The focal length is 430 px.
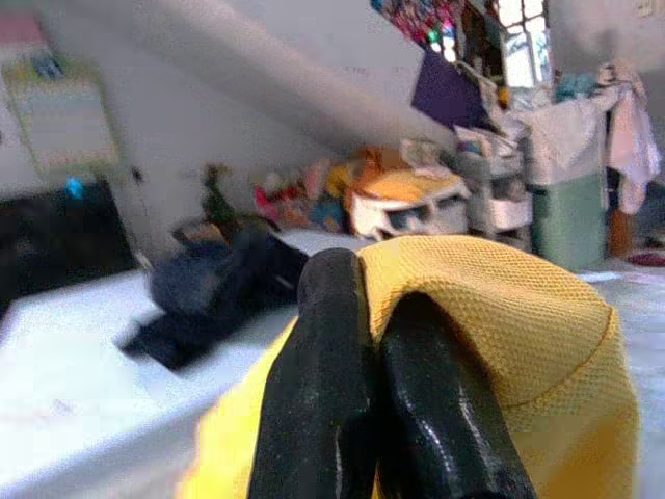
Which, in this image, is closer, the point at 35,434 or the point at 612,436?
the point at 612,436

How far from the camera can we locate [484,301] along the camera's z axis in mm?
67

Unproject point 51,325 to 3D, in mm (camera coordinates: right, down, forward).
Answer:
(-555, 148, 817)

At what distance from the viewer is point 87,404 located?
48.2 cm

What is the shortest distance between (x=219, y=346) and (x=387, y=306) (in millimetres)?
541

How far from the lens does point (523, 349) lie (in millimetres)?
69

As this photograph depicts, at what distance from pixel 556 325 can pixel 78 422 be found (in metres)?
0.519

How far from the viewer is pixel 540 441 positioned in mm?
79

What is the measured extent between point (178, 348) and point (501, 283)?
0.505m

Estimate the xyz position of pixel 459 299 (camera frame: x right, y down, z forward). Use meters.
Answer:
(0.019, 0.008, 0.066)

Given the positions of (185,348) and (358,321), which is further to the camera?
(185,348)

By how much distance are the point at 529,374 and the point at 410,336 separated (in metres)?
0.024

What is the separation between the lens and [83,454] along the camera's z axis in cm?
39.6

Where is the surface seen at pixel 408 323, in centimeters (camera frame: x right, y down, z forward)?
(1.1, 1.1, 6.4)

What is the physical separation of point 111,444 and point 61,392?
17.0cm

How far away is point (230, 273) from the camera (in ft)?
1.881

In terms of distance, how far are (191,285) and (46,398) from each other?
0.224 meters

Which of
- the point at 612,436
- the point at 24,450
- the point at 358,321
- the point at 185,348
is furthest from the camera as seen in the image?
the point at 185,348

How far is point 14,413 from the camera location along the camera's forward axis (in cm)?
49.7

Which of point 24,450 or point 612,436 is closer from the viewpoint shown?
point 612,436

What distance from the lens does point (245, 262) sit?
0.591m

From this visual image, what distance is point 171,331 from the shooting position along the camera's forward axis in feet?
1.717

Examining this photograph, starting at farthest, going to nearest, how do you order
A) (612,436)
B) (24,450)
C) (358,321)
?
(24,450) > (612,436) > (358,321)
